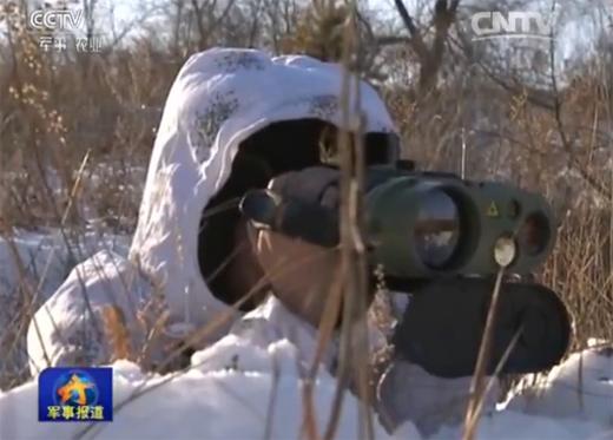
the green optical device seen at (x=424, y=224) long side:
28 centimetres
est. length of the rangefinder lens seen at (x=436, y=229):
7 centimetres
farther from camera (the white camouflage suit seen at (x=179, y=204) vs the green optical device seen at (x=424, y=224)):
The white camouflage suit
